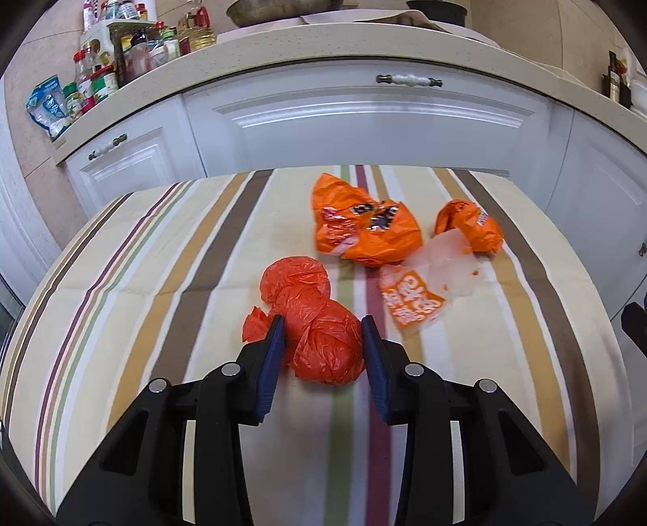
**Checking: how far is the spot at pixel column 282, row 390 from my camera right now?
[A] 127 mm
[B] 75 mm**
[A] 127 mm

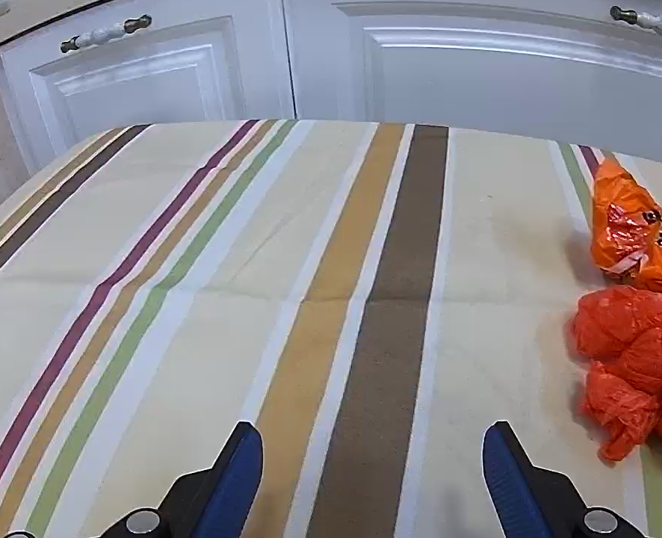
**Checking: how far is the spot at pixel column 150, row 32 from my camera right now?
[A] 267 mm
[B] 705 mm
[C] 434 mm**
[C] 434 mm

